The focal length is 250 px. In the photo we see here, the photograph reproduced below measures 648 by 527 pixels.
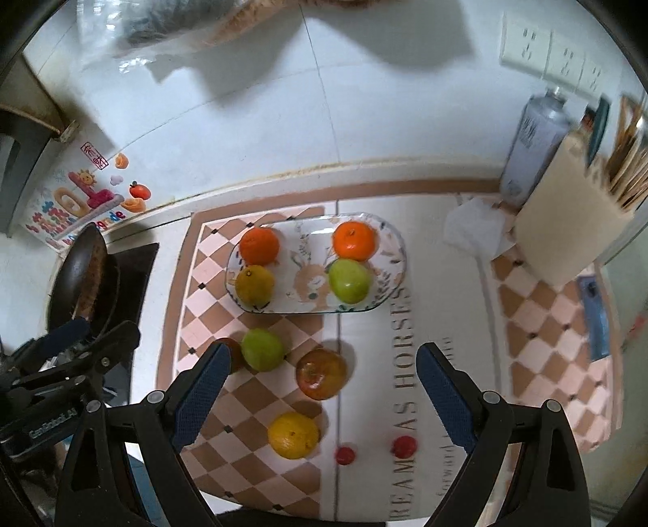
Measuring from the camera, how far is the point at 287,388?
1.068 feet

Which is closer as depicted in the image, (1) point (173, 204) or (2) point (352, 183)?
(2) point (352, 183)

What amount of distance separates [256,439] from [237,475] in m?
0.079

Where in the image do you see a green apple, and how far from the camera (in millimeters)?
[349, 281], 315 millimeters

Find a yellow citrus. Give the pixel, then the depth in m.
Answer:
(254,285), 0.336 m

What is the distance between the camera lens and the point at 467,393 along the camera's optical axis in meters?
0.070

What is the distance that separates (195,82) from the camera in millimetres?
245

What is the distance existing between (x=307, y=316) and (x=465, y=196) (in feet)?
1.158

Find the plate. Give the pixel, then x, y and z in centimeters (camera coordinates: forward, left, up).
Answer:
[399, 260], at (34.5, -11.0, 2.1)

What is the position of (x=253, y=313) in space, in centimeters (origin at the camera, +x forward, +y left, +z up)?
(35.3, 9.9, -5.5)

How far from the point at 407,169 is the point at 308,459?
49.2 centimetres

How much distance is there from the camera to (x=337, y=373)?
27.9cm

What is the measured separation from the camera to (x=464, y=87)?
245mm

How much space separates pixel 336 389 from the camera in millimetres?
279

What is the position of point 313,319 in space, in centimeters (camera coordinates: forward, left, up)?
(36.1, 1.3, -6.4)

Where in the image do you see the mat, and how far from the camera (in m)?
(409, 365), 0.306 m

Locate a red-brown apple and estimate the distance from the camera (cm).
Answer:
(322, 374), 27.4 cm

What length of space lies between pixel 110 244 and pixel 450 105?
0.939 metres

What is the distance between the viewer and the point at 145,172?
39.6cm

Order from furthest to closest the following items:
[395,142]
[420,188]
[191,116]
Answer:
1. [420,188]
2. [395,142]
3. [191,116]

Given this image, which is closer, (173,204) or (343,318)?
(343,318)

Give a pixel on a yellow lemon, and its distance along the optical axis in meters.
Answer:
[293, 435], 0.244 meters

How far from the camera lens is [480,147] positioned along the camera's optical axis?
1.128ft
